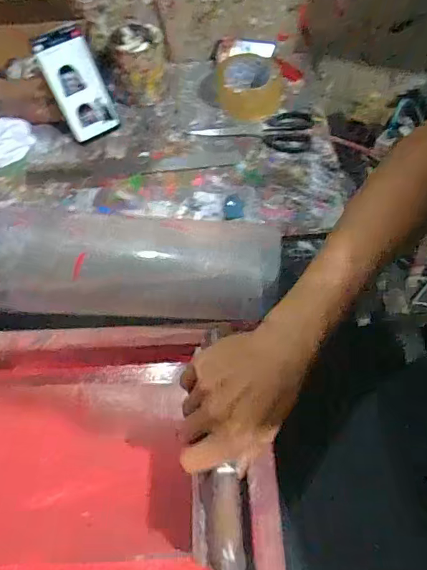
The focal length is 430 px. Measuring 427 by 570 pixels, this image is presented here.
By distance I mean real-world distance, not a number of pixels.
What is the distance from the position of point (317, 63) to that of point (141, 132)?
0.376 meters

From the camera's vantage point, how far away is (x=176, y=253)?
484 millimetres

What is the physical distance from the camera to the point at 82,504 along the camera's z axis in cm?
44.9

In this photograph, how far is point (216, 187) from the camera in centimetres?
62.0

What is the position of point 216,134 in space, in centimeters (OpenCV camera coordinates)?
(0.5, -23.9, 67.0)

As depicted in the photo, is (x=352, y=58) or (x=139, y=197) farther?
(x=352, y=58)

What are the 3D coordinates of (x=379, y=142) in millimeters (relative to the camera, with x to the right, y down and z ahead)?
(279, -242, 709)

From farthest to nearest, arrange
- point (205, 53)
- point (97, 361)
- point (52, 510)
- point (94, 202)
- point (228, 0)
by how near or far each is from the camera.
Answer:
point (205, 53)
point (228, 0)
point (94, 202)
point (97, 361)
point (52, 510)

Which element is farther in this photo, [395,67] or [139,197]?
[395,67]

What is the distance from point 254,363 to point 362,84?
2.336ft

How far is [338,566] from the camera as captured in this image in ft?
1.460

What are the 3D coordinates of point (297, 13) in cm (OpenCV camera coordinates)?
(14.5, -46.8, 70.7)

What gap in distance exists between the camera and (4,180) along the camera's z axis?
65.0 cm

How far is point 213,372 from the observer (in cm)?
36.0

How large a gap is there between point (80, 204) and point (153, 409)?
1.025 ft

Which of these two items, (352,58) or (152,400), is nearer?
(152,400)

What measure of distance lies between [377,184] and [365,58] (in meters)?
0.530

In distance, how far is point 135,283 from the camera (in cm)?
48.4

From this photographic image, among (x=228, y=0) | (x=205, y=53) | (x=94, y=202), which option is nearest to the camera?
(x=94, y=202)

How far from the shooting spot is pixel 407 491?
19.04 inches

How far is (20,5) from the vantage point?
25.41 inches

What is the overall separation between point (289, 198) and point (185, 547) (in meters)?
0.423

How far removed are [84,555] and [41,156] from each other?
1.730 ft
